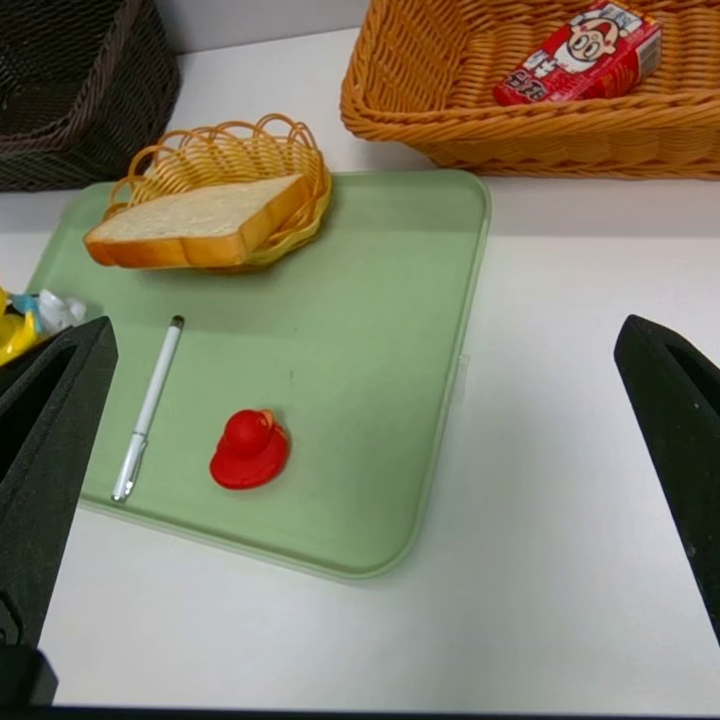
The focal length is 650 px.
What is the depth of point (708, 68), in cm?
38.5
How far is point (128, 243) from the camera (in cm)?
40.4
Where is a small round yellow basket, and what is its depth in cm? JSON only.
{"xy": [237, 152], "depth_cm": 47.6}
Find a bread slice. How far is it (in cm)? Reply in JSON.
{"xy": [202, 227], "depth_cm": 39.4}
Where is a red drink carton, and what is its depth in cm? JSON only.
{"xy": [598, 56], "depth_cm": 37.8}
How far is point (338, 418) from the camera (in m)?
0.396
